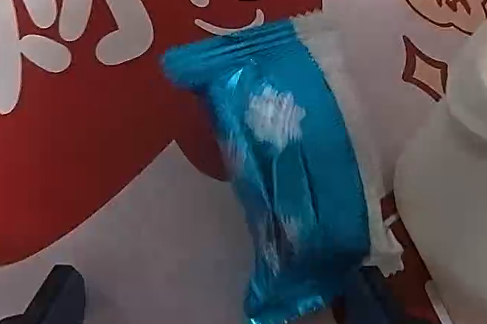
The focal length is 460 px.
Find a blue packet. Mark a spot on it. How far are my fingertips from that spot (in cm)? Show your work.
Where the fingertips would meet: at (209, 277), depth ~ 13.1 cm
Blue packet: at (273, 85), depth ~ 11.1 cm
Forward = object depth - fingertip depth = 11.1 - 13.1 = -2.0 cm
Right of the fingertips ~ 1.6 cm
Down from the fingertips ~ -5.2 cm
Straight-line distance = sqrt(forward**2 + right**2 + down**2) = sqrt((-2.0)**2 + 1.6**2 + (-5.2)**2) = 5.8 cm
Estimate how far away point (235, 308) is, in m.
0.124
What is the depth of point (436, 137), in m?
0.098
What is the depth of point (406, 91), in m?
0.148
